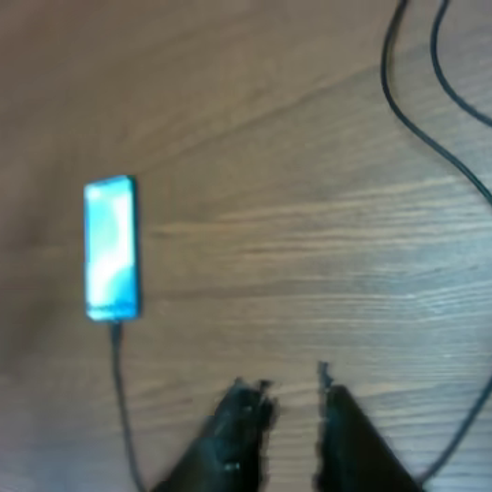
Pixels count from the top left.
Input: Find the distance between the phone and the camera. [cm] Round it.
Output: Approximately 51 cm.
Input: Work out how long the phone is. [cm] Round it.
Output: Approximately 16 cm.
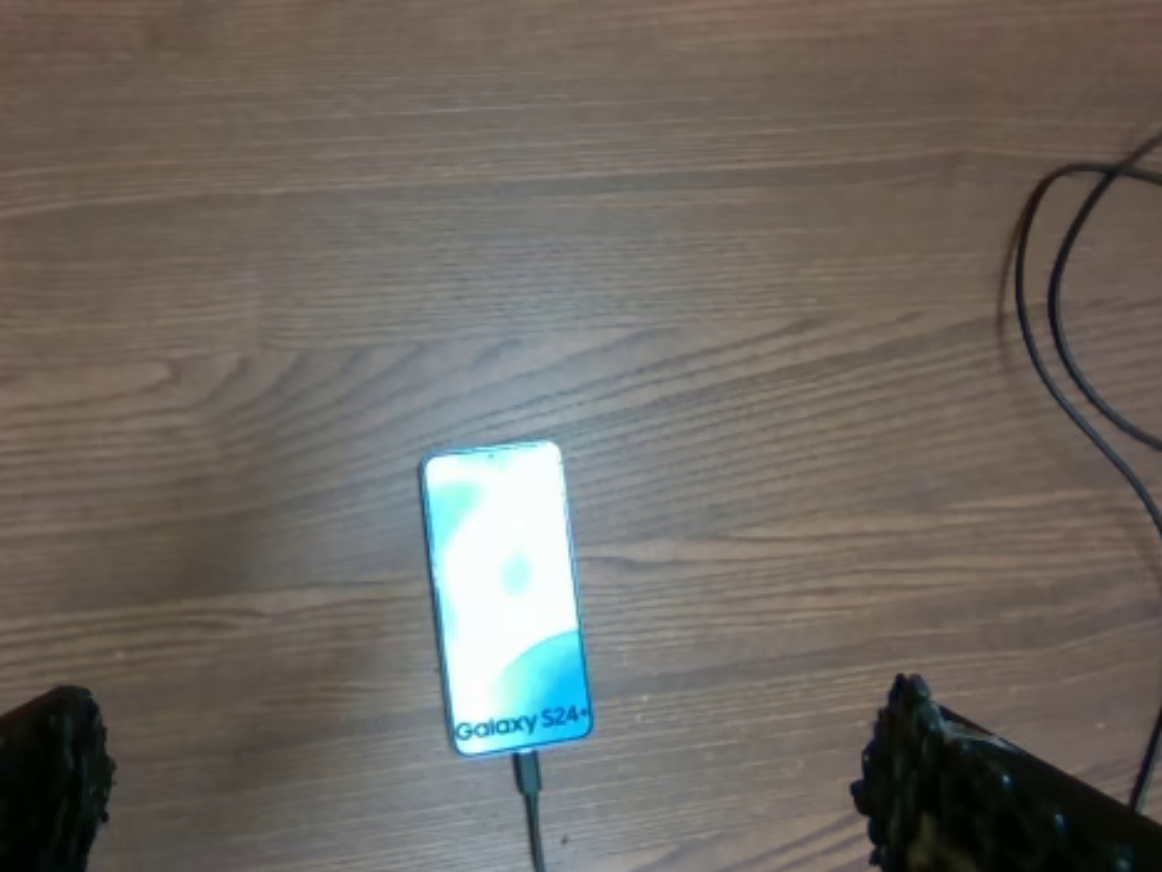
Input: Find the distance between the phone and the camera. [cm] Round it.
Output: Approximately 43 cm.
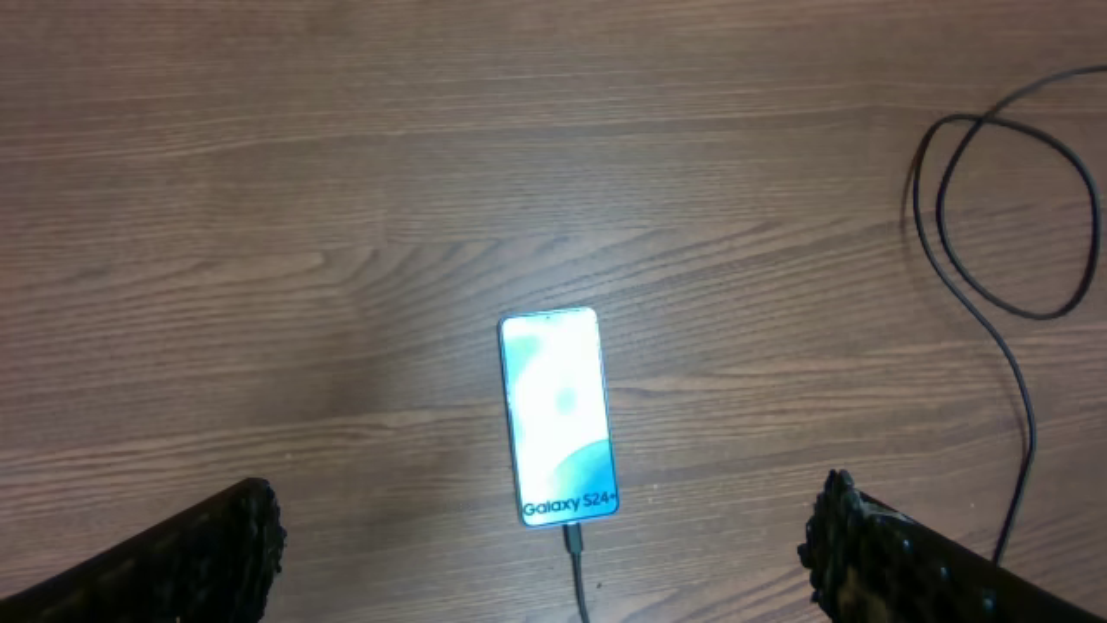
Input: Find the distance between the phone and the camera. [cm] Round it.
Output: Approximately 43 cm.
